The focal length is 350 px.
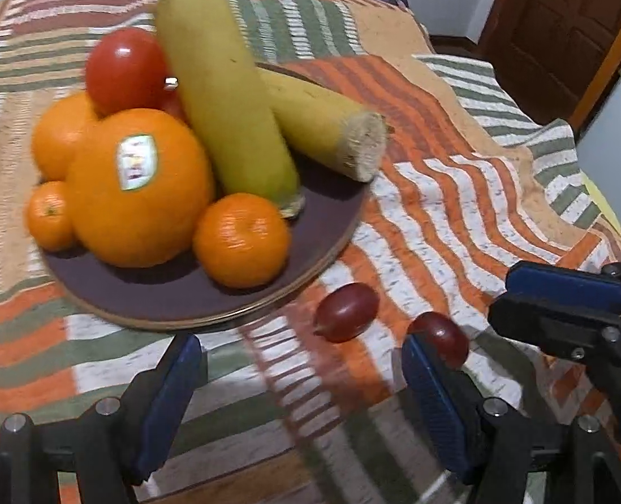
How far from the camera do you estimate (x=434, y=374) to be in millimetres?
89

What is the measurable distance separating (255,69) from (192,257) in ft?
0.287

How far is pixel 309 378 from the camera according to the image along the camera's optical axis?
0.128 m

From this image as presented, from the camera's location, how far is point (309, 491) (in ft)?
0.333

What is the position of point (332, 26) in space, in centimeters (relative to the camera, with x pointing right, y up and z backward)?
(2.6, 25.3, -33.1)

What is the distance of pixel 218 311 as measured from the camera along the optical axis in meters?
0.130

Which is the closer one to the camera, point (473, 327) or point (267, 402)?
point (267, 402)

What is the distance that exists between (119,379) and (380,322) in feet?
0.364

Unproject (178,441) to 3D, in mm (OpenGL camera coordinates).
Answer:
(-48, -70, -108)

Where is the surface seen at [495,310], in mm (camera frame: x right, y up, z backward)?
(66, -21, -111)

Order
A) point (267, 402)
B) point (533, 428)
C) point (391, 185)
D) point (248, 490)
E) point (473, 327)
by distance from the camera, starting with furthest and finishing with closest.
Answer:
point (391, 185), point (473, 327), point (267, 402), point (248, 490), point (533, 428)

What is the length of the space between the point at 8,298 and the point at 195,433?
0.388 ft

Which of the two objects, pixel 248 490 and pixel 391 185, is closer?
pixel 248 490

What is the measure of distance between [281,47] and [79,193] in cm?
27.0

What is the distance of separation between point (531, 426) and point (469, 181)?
0.150 meters

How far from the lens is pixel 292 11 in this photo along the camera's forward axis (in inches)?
12.31

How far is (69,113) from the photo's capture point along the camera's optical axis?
137mm

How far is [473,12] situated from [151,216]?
2297 millimetres

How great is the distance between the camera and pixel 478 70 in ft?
1.024

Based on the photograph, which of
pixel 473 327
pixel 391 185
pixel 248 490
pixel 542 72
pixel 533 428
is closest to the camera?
pixel 533 428

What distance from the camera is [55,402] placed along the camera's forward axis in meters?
0.105

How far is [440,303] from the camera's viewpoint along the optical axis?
15.0 cm

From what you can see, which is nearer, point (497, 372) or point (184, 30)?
point (184, 30)
